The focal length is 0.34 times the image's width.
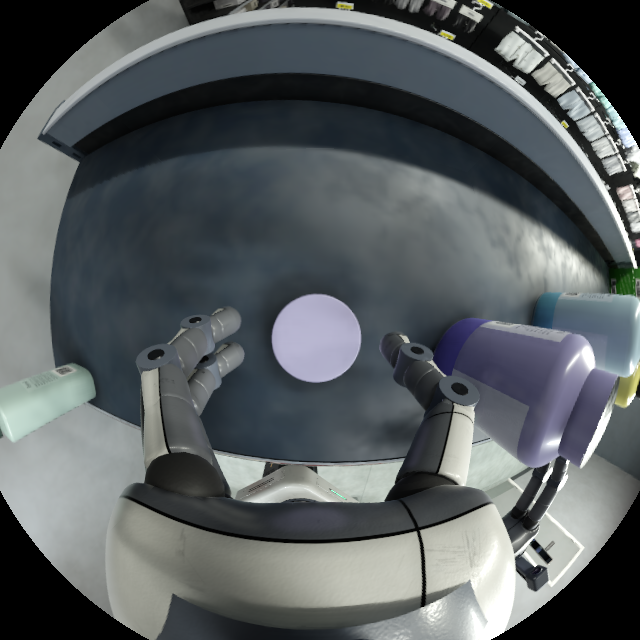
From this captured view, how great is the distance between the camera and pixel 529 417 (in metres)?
0.063

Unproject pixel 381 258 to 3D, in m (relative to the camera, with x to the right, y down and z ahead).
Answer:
(0.048, -0.048, 0.162)

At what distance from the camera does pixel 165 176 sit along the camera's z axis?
0.142 metres

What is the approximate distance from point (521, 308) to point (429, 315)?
0.141 m

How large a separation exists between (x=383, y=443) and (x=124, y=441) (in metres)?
1.935

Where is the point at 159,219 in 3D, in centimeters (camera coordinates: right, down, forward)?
(-14.6, -9.1, 14.6)

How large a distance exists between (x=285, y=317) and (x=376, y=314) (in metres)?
0.071

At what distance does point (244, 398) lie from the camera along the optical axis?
0.166 m

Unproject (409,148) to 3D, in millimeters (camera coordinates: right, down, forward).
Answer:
(87, -166, 153)

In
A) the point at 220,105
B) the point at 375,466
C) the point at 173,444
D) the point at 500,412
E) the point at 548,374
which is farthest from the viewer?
the point at 375,466

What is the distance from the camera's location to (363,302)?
16.4cm

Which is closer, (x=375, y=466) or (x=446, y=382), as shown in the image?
(x=446, y=382)

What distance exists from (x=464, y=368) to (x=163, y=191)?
0.956 ft

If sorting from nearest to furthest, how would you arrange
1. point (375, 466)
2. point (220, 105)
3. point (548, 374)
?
1. point (548, 374)
2. point (220, 105)
3. point (375, 466)

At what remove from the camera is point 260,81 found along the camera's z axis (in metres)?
0.115

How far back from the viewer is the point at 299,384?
0.549ft

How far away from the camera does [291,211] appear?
15.4cm

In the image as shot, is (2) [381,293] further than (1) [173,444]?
Yes

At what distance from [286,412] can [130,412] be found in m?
0.182

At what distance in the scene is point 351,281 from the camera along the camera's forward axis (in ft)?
0.532

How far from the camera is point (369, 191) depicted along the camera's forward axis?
15.6 centimetres

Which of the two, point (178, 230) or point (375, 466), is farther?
point (375, 466)
